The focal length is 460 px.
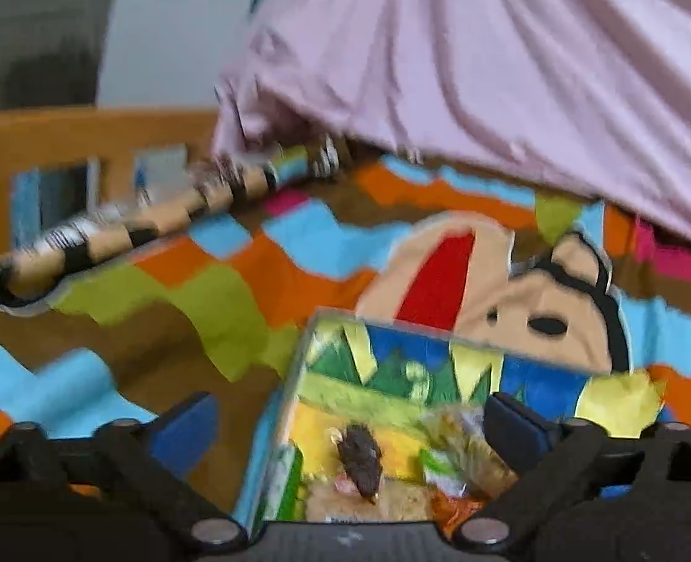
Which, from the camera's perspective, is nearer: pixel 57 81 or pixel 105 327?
pixel 105 327

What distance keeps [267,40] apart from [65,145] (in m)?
0.41

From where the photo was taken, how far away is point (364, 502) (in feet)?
0.81

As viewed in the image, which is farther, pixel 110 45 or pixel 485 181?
pixel 110 45

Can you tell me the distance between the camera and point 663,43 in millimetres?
494

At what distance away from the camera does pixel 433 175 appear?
0.58 meters

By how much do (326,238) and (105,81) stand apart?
1035mm

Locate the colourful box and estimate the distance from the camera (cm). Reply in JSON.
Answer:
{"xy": [446, 370], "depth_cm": 38.6}

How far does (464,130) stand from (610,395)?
44.2 centimetres

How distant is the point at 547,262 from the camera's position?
0.47 meters

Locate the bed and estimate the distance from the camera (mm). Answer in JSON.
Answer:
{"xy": [36, 376], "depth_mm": 190}

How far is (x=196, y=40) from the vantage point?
0.98 metres

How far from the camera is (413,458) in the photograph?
31.5 centimetres

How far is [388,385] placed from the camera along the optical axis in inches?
14.55

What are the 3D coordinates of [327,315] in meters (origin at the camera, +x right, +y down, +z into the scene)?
(-0.015, 0.029, 0.384)

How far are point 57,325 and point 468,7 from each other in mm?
748

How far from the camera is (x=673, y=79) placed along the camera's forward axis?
493 mm

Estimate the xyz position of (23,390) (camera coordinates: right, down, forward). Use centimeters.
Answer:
(-15.8, 5.3, 18.0)

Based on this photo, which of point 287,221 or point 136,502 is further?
point 287,221
